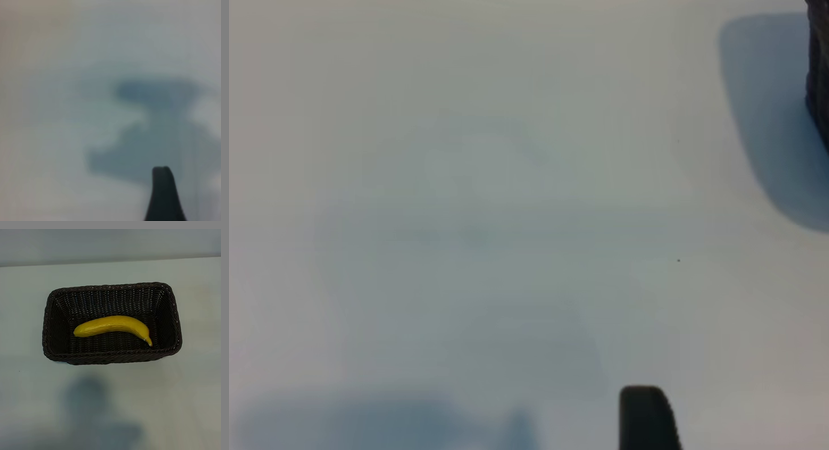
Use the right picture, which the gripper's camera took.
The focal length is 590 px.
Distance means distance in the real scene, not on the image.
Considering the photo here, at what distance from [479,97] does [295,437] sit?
0.292 metres

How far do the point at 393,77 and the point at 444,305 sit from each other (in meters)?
0.229

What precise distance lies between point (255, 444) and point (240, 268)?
0.122m

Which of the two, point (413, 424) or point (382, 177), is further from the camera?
point (382, 177)

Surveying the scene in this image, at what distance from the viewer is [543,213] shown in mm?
420

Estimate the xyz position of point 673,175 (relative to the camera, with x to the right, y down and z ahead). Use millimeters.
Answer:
(109, -37, 445)

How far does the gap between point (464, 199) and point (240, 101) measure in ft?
0.701

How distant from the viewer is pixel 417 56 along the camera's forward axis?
52.0 cm

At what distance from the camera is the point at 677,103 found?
0.492 metres

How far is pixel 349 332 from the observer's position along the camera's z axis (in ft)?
1.186

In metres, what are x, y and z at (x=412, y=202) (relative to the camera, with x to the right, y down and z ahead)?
(-0.084, -0.016, 0.425)

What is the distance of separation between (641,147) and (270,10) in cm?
37.4

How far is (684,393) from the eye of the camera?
340 millimetres

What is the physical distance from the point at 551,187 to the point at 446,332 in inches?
5.43

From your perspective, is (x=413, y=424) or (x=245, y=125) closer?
(x=413, y=424)

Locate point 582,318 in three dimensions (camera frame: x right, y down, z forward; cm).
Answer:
(3.4, 5.9, 37.0)

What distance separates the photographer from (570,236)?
1.342ft

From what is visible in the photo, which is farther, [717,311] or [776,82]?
[776,82]

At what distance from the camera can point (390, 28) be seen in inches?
21.41

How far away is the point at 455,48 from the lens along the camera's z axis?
52.8 centimetres

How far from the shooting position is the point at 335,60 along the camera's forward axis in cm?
51.5
